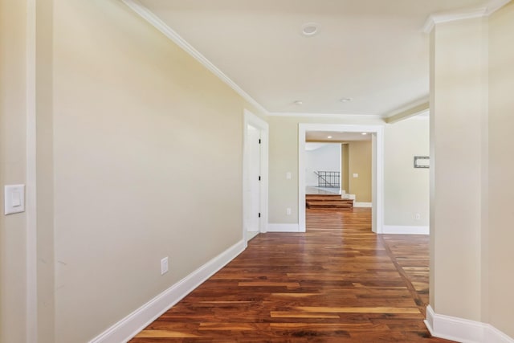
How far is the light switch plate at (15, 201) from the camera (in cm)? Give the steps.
Edge pixels: (14, 184), (14, 213)
Real size ≈ 12.5 cm
Apparent size = 213 - 184 = 29 px
Focal length ≈ 230 px
Distance = focal length · real size / apparent size = 230 · 12.5 / 29 = 99.1 cm
